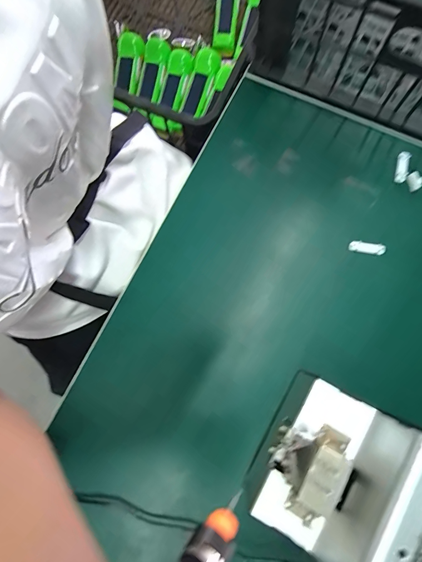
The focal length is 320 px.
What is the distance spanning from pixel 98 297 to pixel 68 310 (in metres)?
0.047

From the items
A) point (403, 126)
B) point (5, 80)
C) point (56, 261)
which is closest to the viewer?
point (5, 80)

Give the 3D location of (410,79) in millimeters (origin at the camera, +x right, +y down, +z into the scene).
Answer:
(237, -240, 388)

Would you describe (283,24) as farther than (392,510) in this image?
Yes

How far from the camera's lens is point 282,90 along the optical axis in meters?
0.423

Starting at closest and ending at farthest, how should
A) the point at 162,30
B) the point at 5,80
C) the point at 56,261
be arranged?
the point at 5,80, the point at 56,261, the point at 162,30

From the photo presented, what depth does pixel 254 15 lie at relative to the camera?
2.217 feet

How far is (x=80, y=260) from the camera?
1.300ft

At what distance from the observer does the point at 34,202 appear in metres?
0.295

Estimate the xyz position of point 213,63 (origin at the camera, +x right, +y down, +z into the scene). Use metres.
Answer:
(0.004, -0.422, 0.629)

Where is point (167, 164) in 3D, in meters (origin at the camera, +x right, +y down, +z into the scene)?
(-0.065, -0.171, 0.476)

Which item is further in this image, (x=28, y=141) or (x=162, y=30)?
(x=162, y=30)

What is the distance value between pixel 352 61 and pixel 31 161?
1.319 ft

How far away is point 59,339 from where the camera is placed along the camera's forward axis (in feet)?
1.539

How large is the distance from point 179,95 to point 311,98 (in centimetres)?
32.3

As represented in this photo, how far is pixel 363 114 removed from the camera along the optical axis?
40.0 cm

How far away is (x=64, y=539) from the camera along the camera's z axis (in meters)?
0.208

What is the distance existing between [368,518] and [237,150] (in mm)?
396

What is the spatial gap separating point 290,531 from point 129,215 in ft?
1.222

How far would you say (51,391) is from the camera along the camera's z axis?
1.651ft

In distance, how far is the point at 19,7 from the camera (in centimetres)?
18.9

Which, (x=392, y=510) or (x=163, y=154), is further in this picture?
(x=163, y=154)

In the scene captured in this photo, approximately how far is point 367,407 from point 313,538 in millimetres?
109
